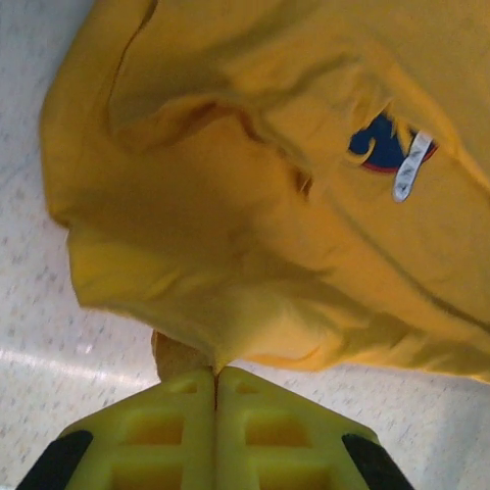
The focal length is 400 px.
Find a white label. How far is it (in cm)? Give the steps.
Position in the image: (409, 168)
Edges: (396, 200), (425, 133)
Apparent size = √((425 − 396)² + (200 − 133)²) = 73 px
Real size ≈ 6.1 cm
Distance = focal length × real size / apparent size = 400 × 6.1 / 73 = 33.4 cm
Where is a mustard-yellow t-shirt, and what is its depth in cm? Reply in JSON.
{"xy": [221, 226], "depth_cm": 26.9}
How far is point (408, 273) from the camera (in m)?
0.354
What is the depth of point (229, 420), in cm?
6.7
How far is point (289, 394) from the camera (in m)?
0.076
